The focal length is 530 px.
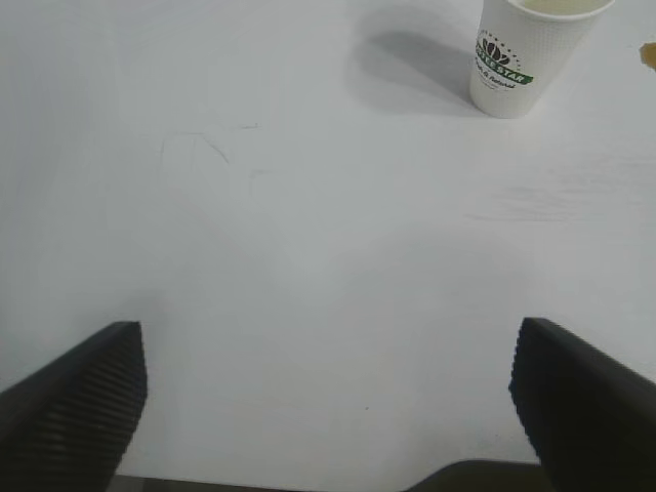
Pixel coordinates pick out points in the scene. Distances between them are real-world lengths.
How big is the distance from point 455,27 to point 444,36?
0.015 m

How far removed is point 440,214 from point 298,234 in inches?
4.05

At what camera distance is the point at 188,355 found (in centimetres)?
34.4

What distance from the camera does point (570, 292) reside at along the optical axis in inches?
13.98

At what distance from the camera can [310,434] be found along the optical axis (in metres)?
0.322

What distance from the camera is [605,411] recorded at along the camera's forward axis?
0.290 ft

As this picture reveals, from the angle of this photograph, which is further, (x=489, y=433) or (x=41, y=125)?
(x=41, y=125)

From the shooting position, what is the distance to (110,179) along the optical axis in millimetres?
402

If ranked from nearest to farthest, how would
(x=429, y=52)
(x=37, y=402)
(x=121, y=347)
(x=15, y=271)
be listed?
1. (x=37, y=402)
2. (x=121, y=347)
3. (x=15, y=271)
4. (x=429, y=52)

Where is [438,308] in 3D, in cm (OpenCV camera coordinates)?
(6.9, 5.1, 35.3)

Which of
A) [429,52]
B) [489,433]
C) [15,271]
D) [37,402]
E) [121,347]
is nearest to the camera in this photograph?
[37,402]

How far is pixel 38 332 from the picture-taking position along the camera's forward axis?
0.353m

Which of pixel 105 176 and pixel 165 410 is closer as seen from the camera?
pixel 165 410

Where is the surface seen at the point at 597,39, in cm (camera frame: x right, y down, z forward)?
(21.5, -15.7, 43.6)

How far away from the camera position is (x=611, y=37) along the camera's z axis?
0.435m

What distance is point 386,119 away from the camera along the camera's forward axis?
41.9cm

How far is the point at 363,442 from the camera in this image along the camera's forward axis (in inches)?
12.56

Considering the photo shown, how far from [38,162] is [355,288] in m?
0.263

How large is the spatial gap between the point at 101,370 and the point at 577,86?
422mm

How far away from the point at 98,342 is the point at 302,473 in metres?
0.241

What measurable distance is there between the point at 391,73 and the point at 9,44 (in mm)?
329

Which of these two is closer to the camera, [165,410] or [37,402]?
[37,402]

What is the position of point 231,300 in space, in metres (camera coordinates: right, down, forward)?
(-0.070, 0.047, 0.359)
